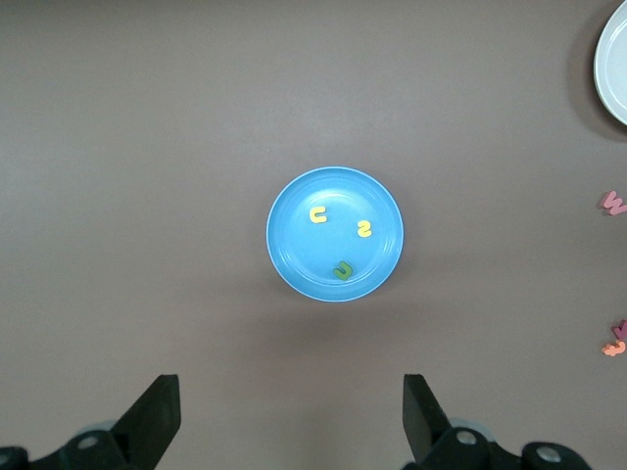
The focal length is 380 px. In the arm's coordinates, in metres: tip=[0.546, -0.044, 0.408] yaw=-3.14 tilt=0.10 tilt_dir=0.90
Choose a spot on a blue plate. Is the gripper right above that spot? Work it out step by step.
Blue plate: pixel (334, 232)
Going straight down, the gripper lands at: (326, 235)
Offset right in the image ≈ 0.011 m
Offset up in the image ≈ 0.005 m
Image right, in the arm's axes = (cos(yaw), sin(yaw)) = (cos(-3.14), sin(-3.14)) = (-1.000, -0.002)
Image up, in the arm's axes = (-sin(yaw), cos(yaw)) = (0.002, -1.000)
Move = offset right × image right + offset up × image up = 0.011 × (-1.000, -0.002) + 0.005 × (0.002, -1.000) = (-0.011, -0.005) m
New position = tip + move = (0.546, -0.044) + (-0.011, -0.005) = (0.535, -0.049) m
Distance to move = √((-0.011)² + (-0.005)²) = 0.012 m
Lined up (within 0.02 m)? 0.012 < 0.02, so yes
